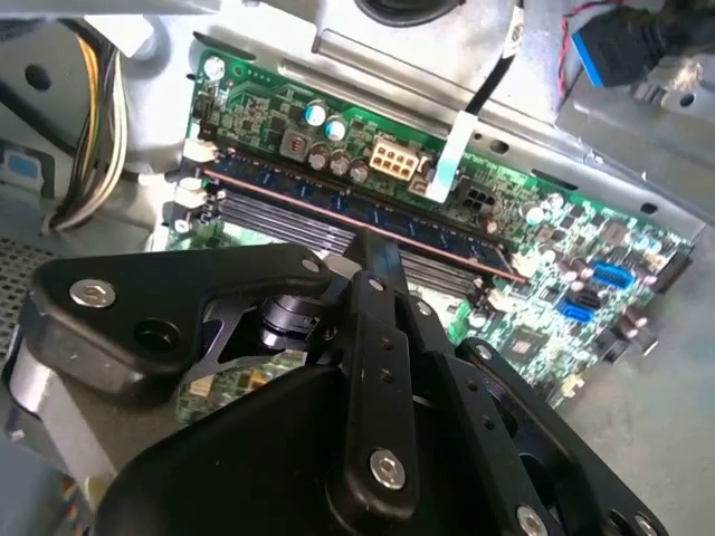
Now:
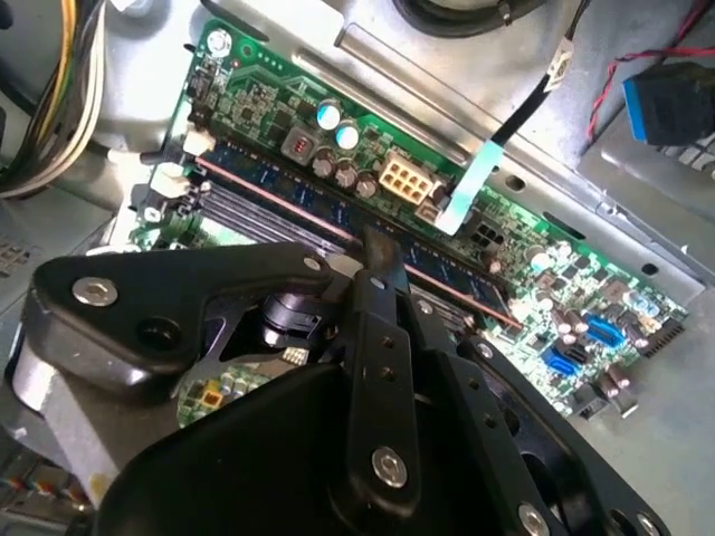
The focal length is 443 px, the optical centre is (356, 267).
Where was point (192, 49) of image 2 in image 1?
[193, 78]
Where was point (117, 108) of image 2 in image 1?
[141, 139]
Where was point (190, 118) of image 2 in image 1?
[200, 137]
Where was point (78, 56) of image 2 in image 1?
[104, 101]
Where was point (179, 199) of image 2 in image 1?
[199, 208]
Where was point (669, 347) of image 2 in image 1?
[681, 281]
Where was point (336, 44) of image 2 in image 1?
[314, 50]
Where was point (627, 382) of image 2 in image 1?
[645, 321]
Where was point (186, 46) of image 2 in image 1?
[187, 76]
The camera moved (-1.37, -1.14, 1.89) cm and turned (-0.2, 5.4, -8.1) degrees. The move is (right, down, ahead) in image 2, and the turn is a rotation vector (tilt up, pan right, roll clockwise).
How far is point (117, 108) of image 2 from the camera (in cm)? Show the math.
Match in image 1: (141, 139)
Lens distortion: small
Corrected for the turn = (141, 139) rotated by (0.2, -5.4, 8.1) degrees = (109, 97)
Parallax in y = 97 - 108 = -11 px
Pixels from centre = 97 - 267 = -170 px
Depth = (focal length * move down - pixels from centre * move ahead) / parallax = (443 * (-1.14) - (-170) * 1.89) / (-11) = (-505.02 - (-321.3)) / (-11) = -183.72 / (-11) = 16.7 cm
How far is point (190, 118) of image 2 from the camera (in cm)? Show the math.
Match in image 1: (200, 137)
Lens distortion: small
Corrected for the turn = (200, 137) rotated by (0.2, -5.4, 8.1) degrees = (172, 106)
Parallax in x = 172 - 190 = -18 px
Pixels from centre = 172 - 356 = -184 px
Depth = (focal length * move right - pixels from centre * move ahead) / parallax = (443 * (-1.37) - (-184) * 1.89) / (-18) = (-606.91 - (-347.76)) / (-18) = -259.15 / (-18) = 14.4 cm
